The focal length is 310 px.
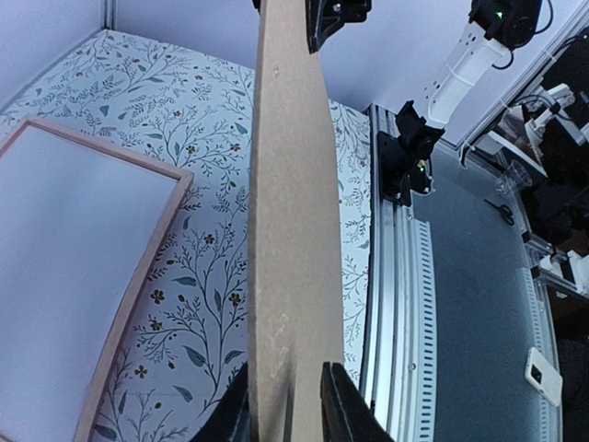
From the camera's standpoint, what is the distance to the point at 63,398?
0.24 metres

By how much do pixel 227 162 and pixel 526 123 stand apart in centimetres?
110.7

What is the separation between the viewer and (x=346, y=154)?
601 millimetres

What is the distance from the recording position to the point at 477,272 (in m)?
0.56

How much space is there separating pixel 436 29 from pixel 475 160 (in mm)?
415

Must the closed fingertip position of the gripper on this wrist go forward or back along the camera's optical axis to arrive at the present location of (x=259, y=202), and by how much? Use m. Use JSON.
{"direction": "back", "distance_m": 0.018}

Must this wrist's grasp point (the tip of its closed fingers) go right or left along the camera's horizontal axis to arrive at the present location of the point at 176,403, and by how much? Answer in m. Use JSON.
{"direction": "left", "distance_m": 0.127}

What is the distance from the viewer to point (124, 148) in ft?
1.38

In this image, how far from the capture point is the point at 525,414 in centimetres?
40.9

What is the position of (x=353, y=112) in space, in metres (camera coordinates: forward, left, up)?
(0.696, -0.145, 0.242)

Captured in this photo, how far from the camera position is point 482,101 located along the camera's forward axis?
67.0 centimetres

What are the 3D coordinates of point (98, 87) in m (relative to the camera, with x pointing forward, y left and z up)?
(0.484, 0.367, 0.244)

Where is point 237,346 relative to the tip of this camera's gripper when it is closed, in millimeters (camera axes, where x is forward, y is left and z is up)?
(253, 64, -102)

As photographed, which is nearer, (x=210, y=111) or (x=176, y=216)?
(x=176, y=216)

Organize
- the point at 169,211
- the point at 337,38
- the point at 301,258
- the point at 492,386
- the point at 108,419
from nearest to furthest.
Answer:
1. the point at 301,258
2. the point at 108,419
3. the point at 169,211
4. the point at 492,386
5. the point at 337,38

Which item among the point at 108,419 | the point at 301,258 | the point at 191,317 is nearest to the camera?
the point at 301,258

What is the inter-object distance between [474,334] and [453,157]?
48.1 centimetres

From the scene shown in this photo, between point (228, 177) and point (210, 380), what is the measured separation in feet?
0.97

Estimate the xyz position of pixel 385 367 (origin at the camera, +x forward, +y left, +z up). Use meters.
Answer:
(0.389, -0.130, -0.210)

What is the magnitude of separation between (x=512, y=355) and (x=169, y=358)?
1.992ft

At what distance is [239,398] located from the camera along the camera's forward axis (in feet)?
0.23

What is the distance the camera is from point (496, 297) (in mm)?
538

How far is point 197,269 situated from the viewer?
38.1cm

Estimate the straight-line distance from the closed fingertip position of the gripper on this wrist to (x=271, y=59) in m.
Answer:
0.11

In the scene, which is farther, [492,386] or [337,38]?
[337,38]

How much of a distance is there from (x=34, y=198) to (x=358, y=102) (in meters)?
0.73

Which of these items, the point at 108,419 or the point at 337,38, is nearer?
the point at 108,419
